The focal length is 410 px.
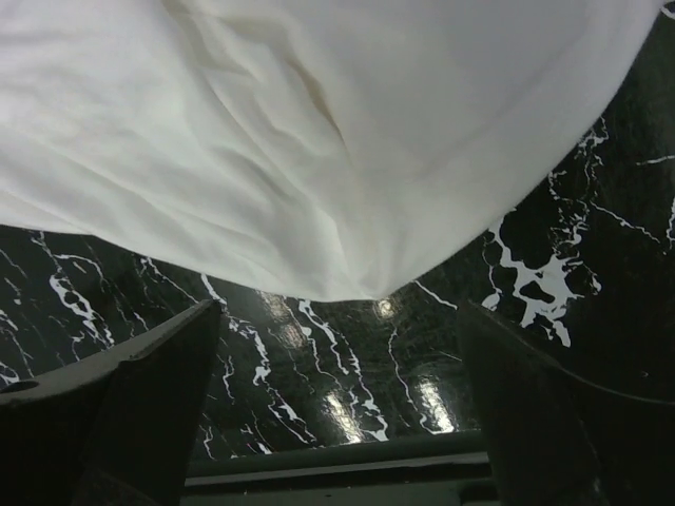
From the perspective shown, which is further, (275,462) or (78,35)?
(275,462)

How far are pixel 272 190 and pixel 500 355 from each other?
14.6cm

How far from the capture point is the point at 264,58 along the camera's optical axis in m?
0.188

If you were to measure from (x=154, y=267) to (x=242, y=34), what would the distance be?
0.164m

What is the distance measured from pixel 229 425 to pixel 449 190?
0.862 ft

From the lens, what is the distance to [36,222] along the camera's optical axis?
28.2cm

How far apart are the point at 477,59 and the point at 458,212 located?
0.216 feet

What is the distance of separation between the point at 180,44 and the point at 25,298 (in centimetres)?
26.3

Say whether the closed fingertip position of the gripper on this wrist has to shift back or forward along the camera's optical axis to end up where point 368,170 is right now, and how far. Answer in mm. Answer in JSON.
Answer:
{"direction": "forward", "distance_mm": 47}

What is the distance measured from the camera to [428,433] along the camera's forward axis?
28.0 centimetres

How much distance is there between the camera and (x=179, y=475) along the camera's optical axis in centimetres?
11.4

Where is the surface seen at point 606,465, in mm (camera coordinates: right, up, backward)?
(44, -34, -67)

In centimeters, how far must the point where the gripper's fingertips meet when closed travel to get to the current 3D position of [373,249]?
6.7

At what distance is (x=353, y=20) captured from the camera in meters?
0.173

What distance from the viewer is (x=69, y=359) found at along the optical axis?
1.170ft

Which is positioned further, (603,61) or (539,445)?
(603,61)

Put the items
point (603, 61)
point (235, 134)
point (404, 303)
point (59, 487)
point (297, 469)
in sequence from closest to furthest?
point (59, 487)
point (603, 61)
point (235, 134)
point (404, 303)
point (297, 469)

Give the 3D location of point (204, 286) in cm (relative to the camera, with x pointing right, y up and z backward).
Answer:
(-9.2, -1.9, -27.5)

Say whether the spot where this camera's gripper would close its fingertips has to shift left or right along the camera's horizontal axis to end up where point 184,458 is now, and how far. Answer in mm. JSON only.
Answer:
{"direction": "left", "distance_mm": 43}

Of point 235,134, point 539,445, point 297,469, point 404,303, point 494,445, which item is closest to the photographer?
point 539,445

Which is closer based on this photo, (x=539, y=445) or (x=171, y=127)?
(x=539, y=445)

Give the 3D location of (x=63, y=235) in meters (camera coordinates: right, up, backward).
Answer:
(-0.197, 0.016, -0.290)

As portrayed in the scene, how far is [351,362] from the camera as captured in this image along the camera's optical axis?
0.883ft

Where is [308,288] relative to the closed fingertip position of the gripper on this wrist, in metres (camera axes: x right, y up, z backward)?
(-0.017, 0.002, -0.081)

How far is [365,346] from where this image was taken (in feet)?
0.854

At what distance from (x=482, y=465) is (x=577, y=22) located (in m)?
0.267

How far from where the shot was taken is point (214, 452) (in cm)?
35.9
